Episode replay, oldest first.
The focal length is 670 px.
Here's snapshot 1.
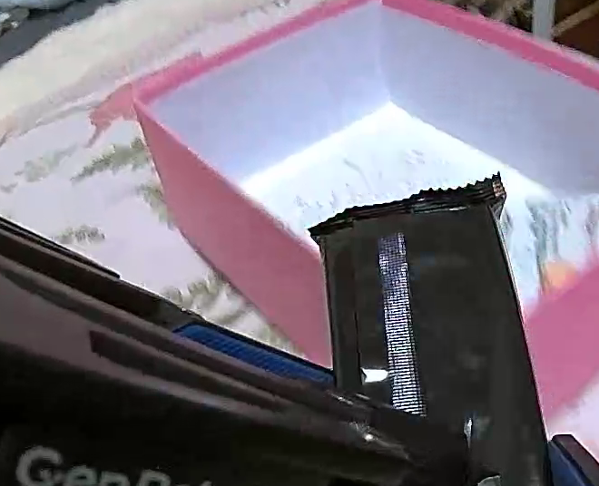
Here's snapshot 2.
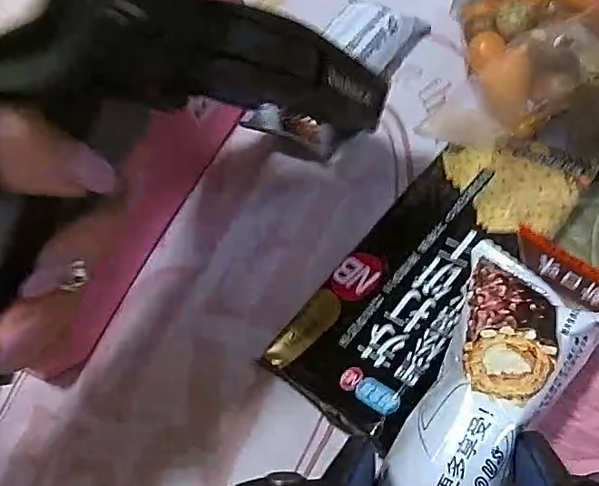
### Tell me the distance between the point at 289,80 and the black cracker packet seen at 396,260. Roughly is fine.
The straight-line distance between the point at 289,80 and the black cracker packet seen at 396,260 is 0.07 metres.

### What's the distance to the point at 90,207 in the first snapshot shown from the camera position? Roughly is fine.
Relative to the camera, the point at 90,207 in the first snapshot shown sits at a depth of 0.54 metres.

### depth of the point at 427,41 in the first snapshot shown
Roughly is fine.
The camera depth at the point at 427,41 in the first snapshot shown is 0.47 metres.

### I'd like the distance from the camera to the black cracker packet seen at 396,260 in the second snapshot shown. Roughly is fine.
The distance between the camera and the black cracker packet seen at 396,260 in the second snapshot shown comes out to 0.22 metres.

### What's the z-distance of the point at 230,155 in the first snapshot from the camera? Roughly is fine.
The photo places the point at 230,155 in the first snapshot at a depth of 0.48 metres.

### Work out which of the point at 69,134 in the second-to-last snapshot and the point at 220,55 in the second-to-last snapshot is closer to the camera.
Between the point at 69,134 in the second-to-last snapshot and the point at 220,55 in the second-to-last snapshot, the one closer to the camera is the point at 220,55 in the second-to-last snapshot.

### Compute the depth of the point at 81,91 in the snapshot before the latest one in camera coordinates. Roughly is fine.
The z-distance from the camera to the point at 81,91 in the snapshot before the latest one is 0.73 metres.

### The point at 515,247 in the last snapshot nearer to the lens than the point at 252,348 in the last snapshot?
yes

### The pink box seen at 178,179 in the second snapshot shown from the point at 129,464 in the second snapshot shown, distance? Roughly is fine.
The direct distance between the pink box seen at 178,179 in the second snapshot shown and the point at 129,464 in the second snapshot shown works out to 0.14 metres.

